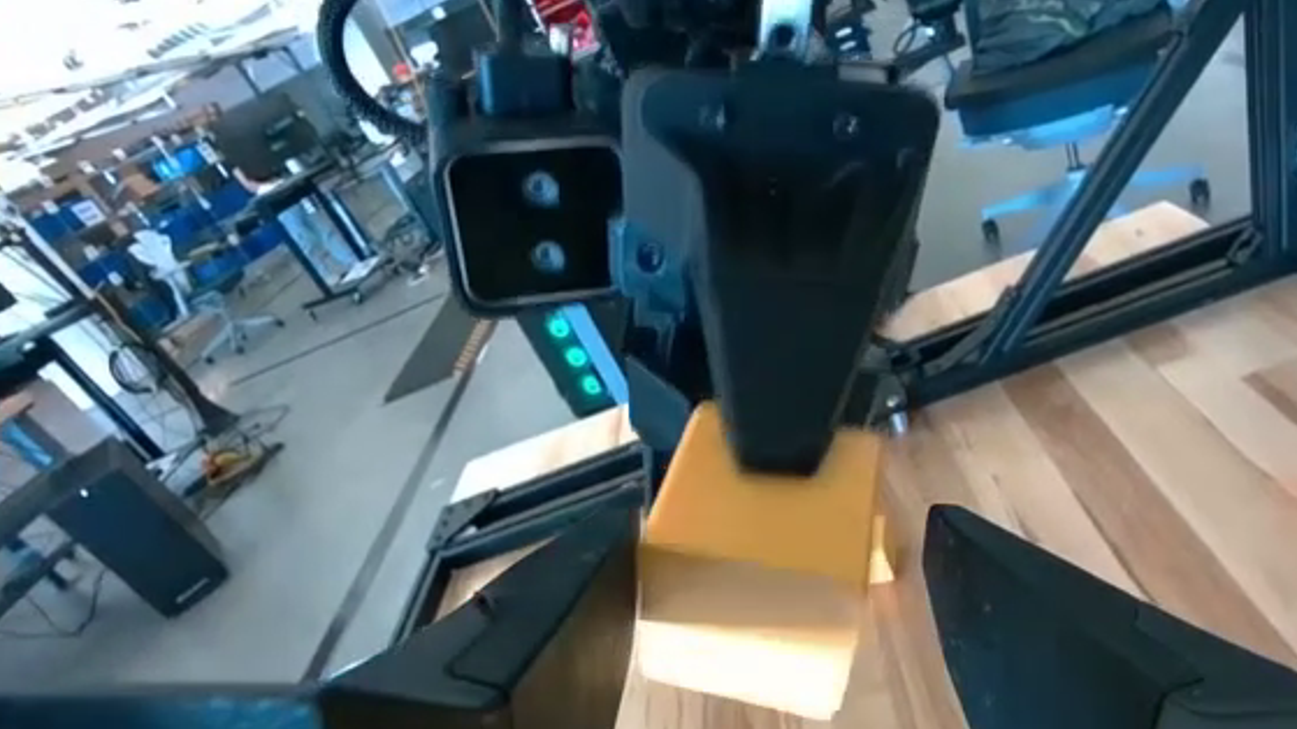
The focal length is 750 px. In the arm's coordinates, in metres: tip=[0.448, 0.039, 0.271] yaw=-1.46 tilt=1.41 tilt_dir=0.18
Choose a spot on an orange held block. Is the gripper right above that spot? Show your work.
Orange held block: pixel (757, 565)
Where the gripper would land: (796, 542)
Offset right in the picture ≈ -0.005 m
Offset up in the picture ≈ -0.006 m
Picture right, in the arm's axes = (cos(yaw), sin(yaw)) = (cos(-1.46), sin(-1.46)) = (0.111, -0.994)
Picture up, in the arm's axes = (-sin(yaw), cos(yaw)) = (0.994, 0.111)
Move = offset right × picture right + offset up × picture up = -0.005 × (0.111, -0.994) + (-0.006) × (0.994, 0.111) = (-0.007, 0.004) m
Target = tip + move = (0.448, 0.039) + (-0.007, 0.004) = (0.441, 0.043) m
Distance to move = √((-0.007)² + 0.004²) = 0.008 m
Lined up (within 0.02 m)? 0.008 < 0.02, so yes
